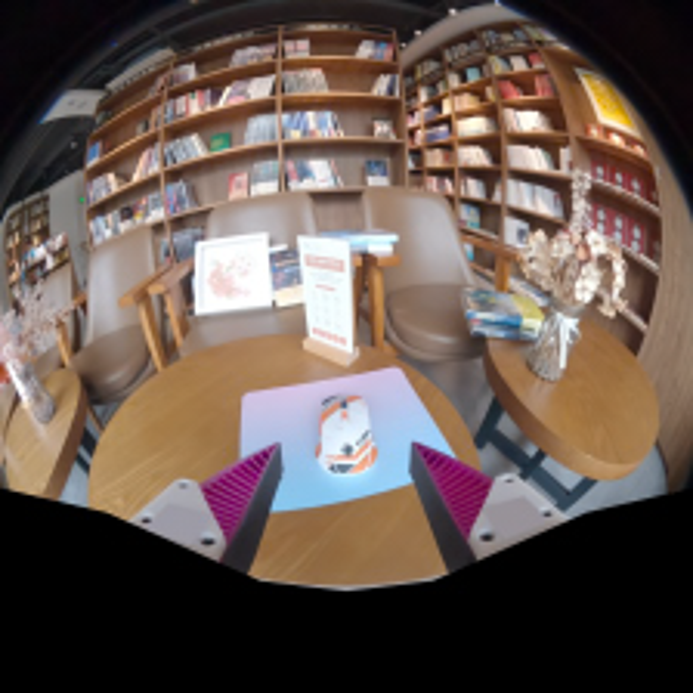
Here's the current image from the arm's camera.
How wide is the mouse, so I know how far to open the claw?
57 millimetres
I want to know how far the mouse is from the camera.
284 millimetres
